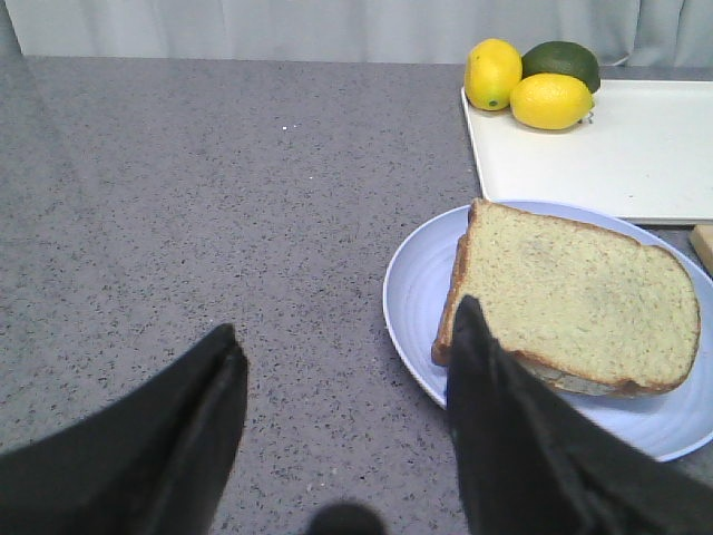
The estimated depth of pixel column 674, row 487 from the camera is 7 cm.
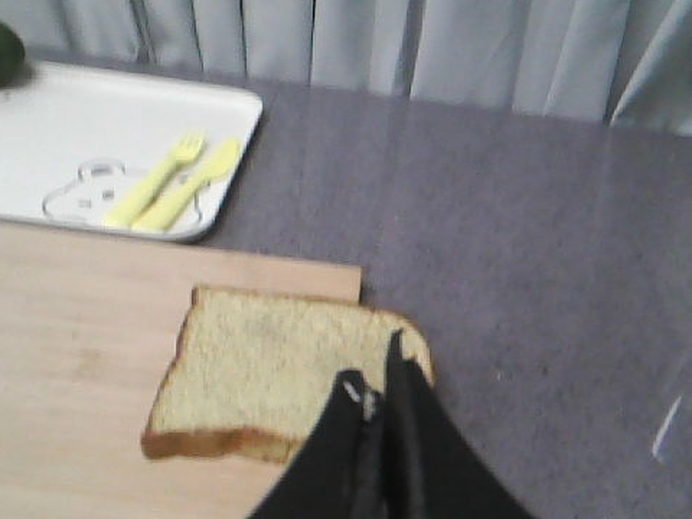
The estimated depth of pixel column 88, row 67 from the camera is 74 cm.
